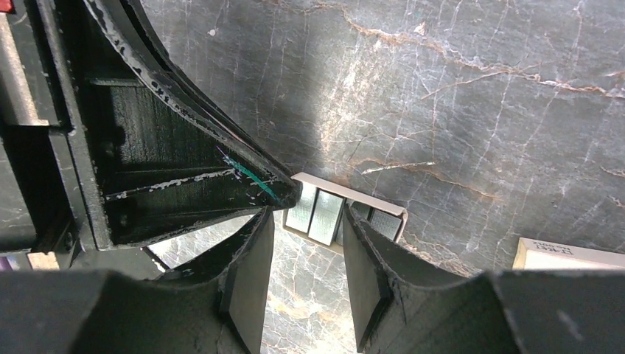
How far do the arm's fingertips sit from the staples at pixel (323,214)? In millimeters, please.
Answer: 16
